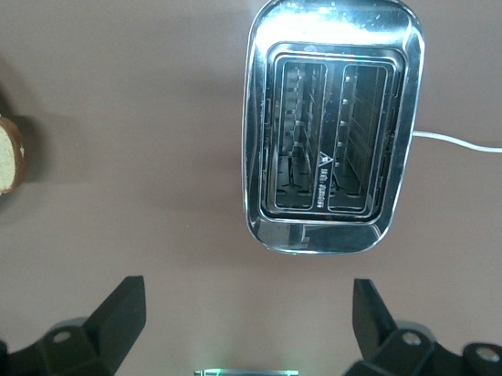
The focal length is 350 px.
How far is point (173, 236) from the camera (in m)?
0.56
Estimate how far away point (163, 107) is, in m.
0.49
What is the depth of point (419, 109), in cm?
49.5
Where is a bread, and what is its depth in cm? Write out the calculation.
Position in the image: (3, 148)
Edge pixels: (4, 118), (4, 192)
Span in the image = 192 - 118 = 74 px
Real span ≈ 10.1 cm
Depth = focal length * real span / span in the image = 350 * 10.1 / 74 = 47.8 cm
